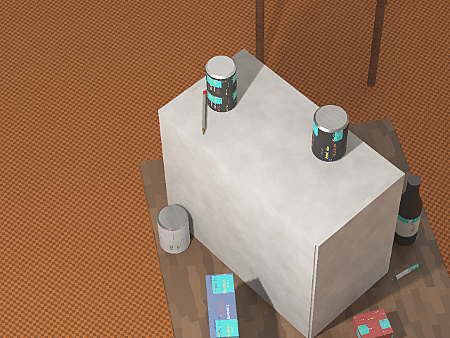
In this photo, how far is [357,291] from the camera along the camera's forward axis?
8.963 ft

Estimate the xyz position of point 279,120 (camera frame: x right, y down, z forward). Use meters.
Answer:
(0.119, -0.105, 2.577)

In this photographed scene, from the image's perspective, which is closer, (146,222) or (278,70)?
(146,222)

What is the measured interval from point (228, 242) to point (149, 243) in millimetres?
909

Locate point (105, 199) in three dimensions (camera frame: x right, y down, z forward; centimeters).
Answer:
(-37.7, 9.6, 370.4)

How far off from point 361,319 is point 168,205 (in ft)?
1.728

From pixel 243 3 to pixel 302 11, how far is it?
0.213 m

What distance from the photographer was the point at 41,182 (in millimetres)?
3748

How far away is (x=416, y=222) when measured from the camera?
2.775m

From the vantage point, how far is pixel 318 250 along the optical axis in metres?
2.395

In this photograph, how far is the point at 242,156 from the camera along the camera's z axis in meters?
2.521

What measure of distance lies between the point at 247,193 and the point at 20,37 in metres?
1.869

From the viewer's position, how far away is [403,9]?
163.78 inches

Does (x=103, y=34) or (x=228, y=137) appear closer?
(x=228, y=137)

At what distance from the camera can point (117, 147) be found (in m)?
3.825

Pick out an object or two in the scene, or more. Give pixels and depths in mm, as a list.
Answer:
- pen (407, 271): 2796 mm
- pencil (204, 111): 2586 mm

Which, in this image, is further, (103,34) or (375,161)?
(103,34)

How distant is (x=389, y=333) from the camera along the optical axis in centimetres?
265.8
